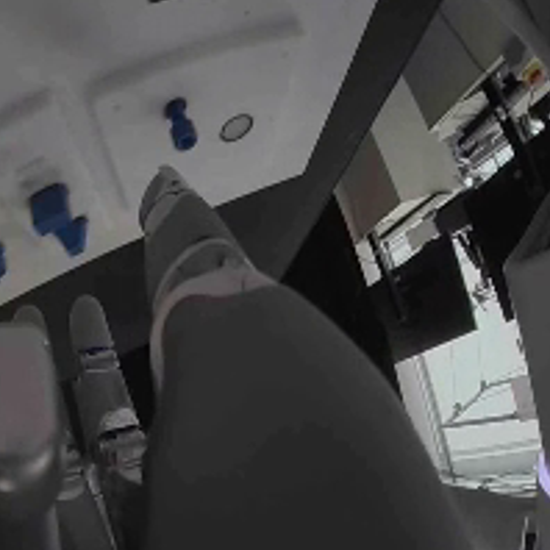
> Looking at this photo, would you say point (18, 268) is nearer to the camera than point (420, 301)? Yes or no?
yes
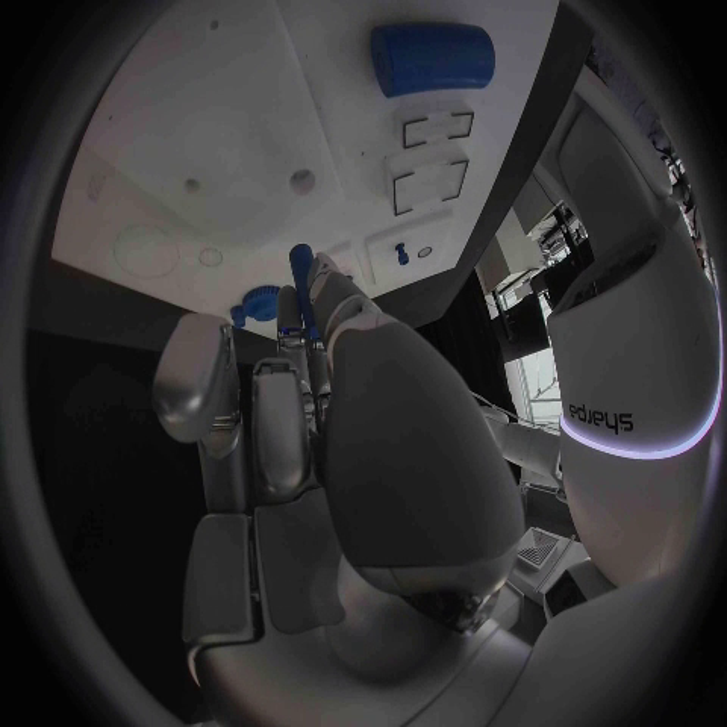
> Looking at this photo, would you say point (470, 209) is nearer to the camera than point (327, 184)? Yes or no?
no
